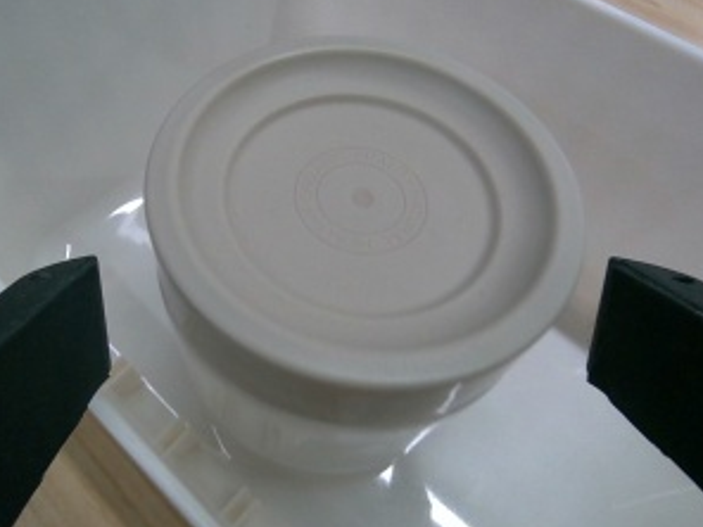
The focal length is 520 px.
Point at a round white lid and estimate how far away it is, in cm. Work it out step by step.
Pixel: (362, 202)
Opposite edges: (148, 212), (580, 212)
Span in the image = 580 - 148 = 432 px
True span ≈ 7.5 cm
Depth = focal length × true span / span in the image = 520 × 7.5 / 432 = 9.0 cm
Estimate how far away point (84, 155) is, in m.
0.170
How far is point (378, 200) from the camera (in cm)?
9.7
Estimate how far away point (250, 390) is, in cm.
8.5
